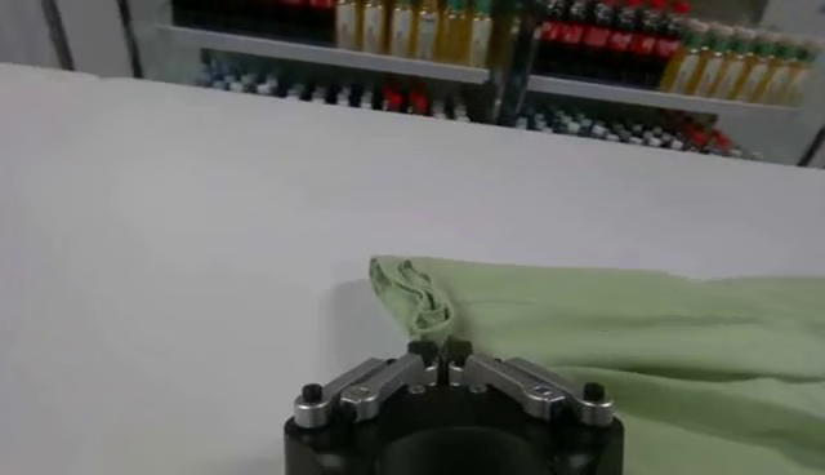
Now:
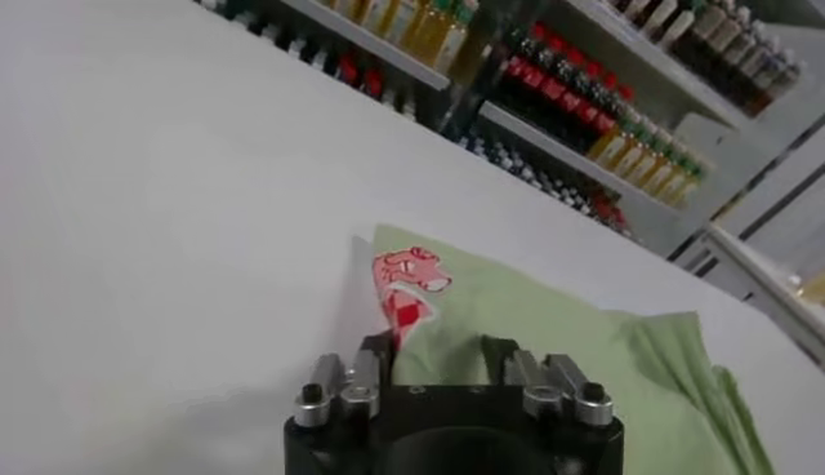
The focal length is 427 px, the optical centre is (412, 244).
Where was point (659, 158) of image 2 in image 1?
[748, 58]
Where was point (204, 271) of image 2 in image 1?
[304, 297]
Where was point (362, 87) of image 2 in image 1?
[410, 108]
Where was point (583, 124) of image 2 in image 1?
[643, 58]
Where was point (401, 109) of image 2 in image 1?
[452, 115]
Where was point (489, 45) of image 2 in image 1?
[516, 21]
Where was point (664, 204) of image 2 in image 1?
[772, 105]
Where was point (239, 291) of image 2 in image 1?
[334, 304]
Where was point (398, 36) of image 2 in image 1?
[428, 51]
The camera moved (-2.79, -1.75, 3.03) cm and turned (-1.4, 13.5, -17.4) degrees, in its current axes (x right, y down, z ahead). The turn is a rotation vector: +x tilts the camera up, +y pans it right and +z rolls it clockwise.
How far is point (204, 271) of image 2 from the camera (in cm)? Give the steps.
In image 1: (304, 297)
Lens distortion: small
With the camera's turn undone = (304, 297) rotated by (1.4, -13.5, 17.4) degrees = (179, 237)
Shift in y = 237 − 271 = -34 px
Pixels from centre = 237 − 244 = -7 px
Depth = (focal length × move down − pixels from centre × move ahead) ÷ shift = (427 × (-1.75) − (-7) × 3.03) ÷ (-34) = (-747.25 − (-21.21)) ÷ (-34) = -726.04 ÷ (-34) = 21.4 cm
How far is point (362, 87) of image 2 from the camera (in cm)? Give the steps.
In image 1: (410, 108)
Lens distortion: small
With the camera's turn undone = (410, 108) rotated by (1.4, -13.5, 17.4) degrees = (353, 84)
Shift in x = 353 − 362 = -9 px, too small to triangulate
Estimated depth ≈ 120.5 cm
